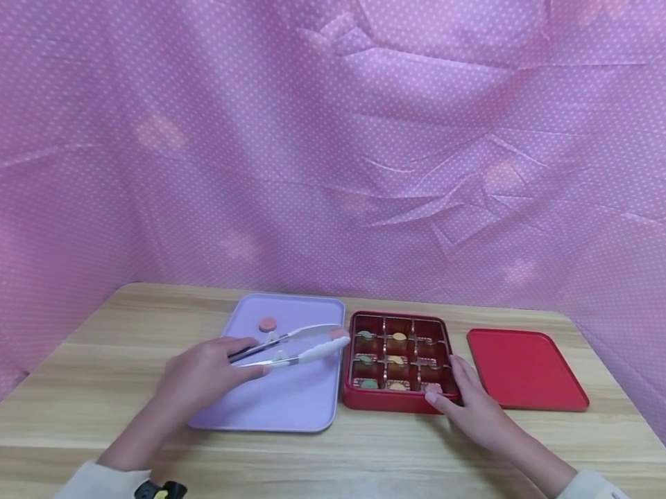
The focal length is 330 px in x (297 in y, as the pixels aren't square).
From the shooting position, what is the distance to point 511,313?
73.6 centimetres

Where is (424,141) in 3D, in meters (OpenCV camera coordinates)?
(0.155, -0.205, 0.554)

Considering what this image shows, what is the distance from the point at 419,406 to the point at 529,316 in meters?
0.40

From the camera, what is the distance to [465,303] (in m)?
0.75

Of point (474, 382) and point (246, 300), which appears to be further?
point (246, 300)

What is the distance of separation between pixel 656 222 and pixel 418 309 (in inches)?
19.12

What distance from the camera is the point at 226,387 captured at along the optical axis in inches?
16.92

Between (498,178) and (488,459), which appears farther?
(498,178)

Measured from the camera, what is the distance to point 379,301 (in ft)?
2.49

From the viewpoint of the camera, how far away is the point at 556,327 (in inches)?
27.00

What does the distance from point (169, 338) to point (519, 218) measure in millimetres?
706

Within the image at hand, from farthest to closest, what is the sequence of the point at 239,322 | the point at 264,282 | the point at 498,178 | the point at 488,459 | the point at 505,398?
the point at 264,282
the point at 239,322
the point at 498,178
the point at 505,398
the point at 488,459

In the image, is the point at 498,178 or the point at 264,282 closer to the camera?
the point at 498,178

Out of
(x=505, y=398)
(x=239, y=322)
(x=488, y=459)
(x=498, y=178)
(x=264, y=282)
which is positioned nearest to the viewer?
(x=488, y=459)

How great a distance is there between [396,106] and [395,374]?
0.50m

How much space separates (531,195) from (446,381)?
41.5 centimetres

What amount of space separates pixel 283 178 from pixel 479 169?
36.2 centimetres

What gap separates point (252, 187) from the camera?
2.040ft

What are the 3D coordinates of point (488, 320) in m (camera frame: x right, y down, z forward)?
(0.344, 0.175, 0.699)

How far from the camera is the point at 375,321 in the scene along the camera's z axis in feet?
2.20

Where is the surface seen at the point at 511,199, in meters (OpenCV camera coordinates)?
(0.345, -0.107, 0.606)

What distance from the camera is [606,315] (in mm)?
638

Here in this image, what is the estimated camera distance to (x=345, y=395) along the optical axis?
52.8cm
